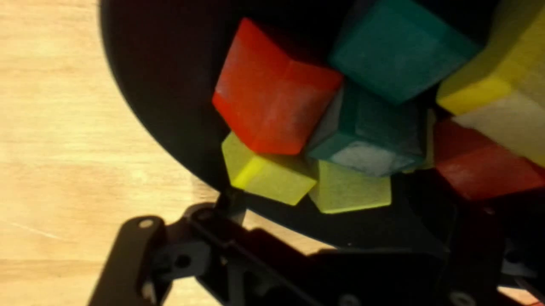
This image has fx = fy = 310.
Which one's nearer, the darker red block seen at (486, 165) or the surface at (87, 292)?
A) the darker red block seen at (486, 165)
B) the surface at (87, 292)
A
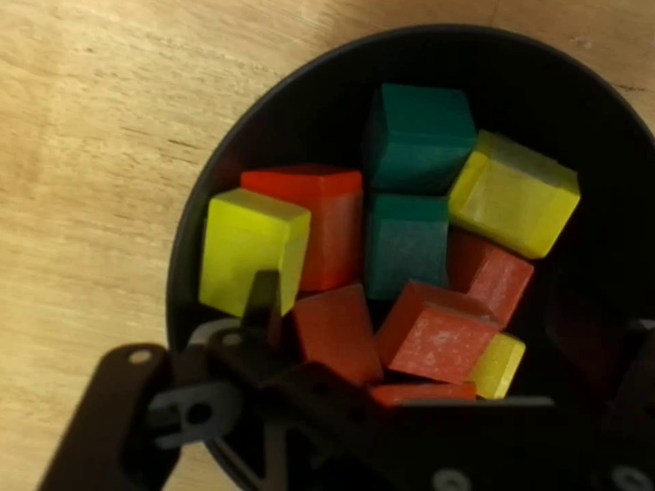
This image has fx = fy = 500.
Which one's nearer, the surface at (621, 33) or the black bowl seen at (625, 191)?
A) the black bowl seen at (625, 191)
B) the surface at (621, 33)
A
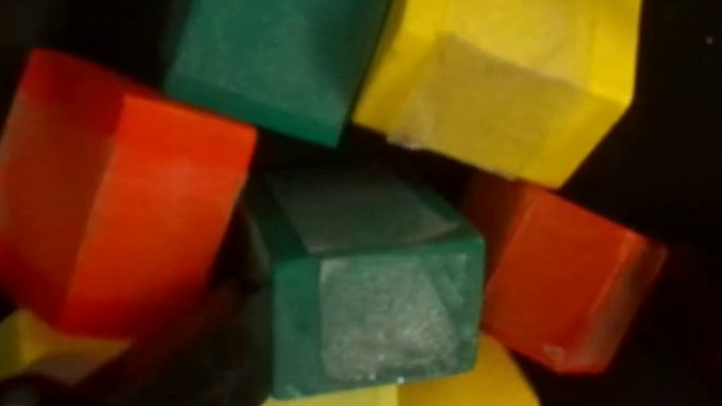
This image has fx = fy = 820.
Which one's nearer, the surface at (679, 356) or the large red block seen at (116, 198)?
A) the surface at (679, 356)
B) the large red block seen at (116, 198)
B
